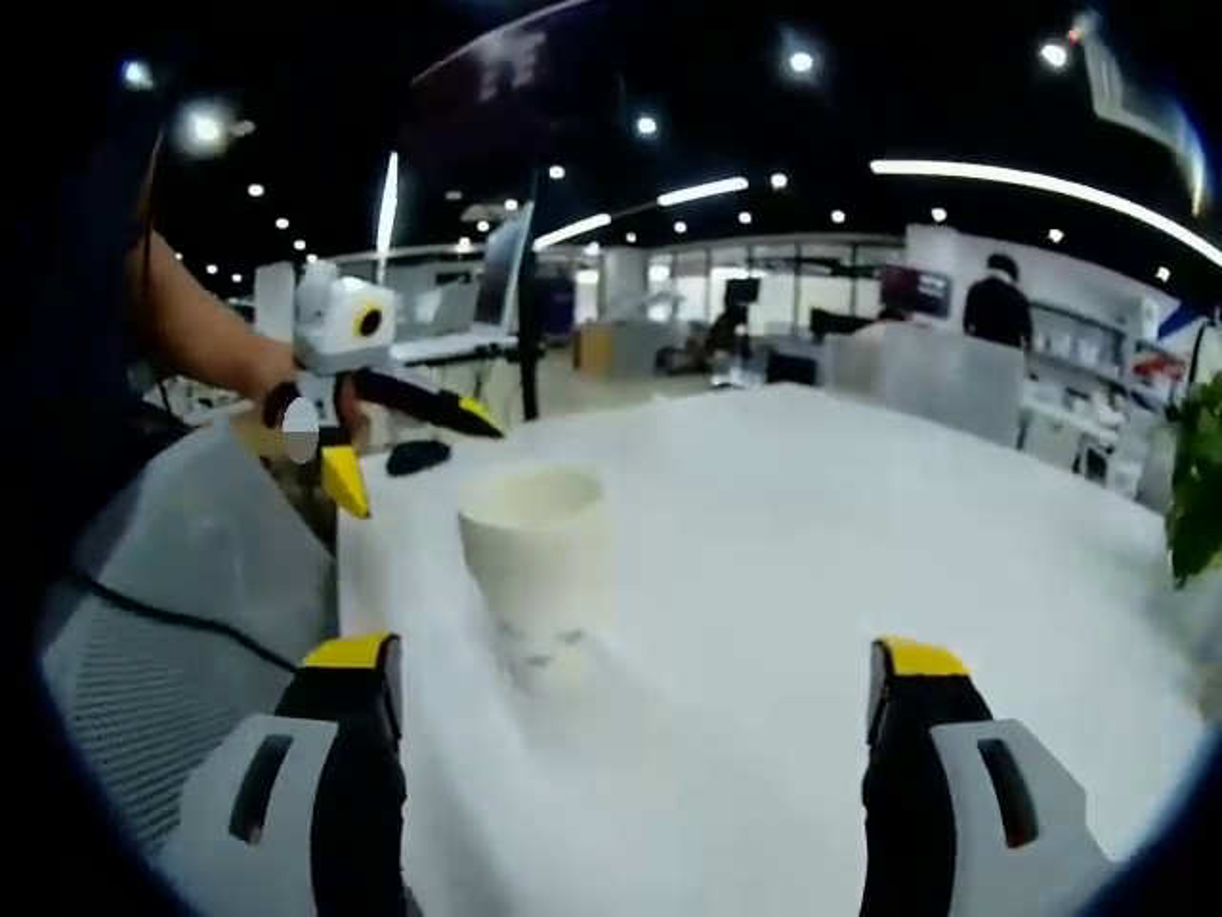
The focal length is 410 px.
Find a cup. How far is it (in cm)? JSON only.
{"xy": [537, 566], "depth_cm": 15.7}
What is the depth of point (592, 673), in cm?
21.6
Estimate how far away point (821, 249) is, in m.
4.949
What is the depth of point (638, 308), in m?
5.591
